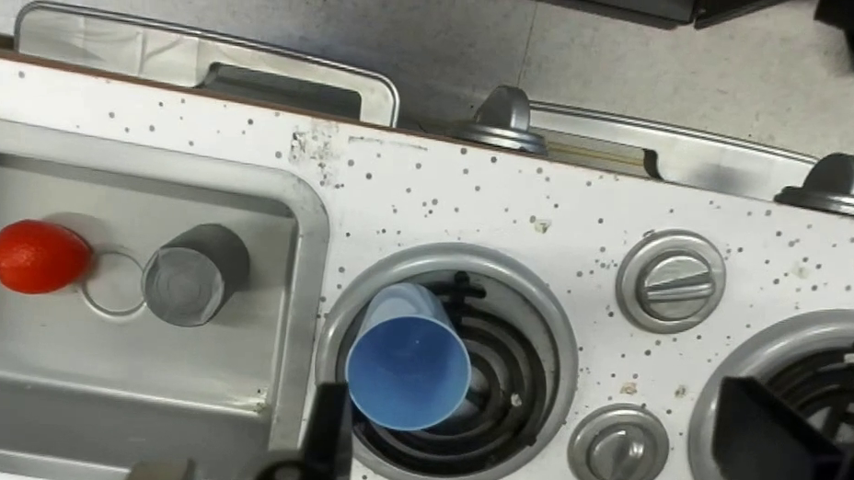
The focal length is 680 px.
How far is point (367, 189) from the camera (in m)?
0.318
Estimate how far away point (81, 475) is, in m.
0.361
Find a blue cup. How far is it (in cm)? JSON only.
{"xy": [409, 374], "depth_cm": 26.0}
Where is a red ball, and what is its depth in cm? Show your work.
Pixel: (40, 258)
Endpoints: (45, 221), (45, 293)
Size in the image = 293 − 221 = 72 px
Physical size ≈ 4.0 cm
Depth = focal length × physical size / size in the image = 680 × 4.0 / 72 = 37.8 cm
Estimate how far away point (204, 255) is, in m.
0.333
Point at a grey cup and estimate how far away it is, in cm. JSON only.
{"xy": [188, 281], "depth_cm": 33.7}
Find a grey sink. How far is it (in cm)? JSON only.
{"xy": [63, 351], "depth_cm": 41.3}
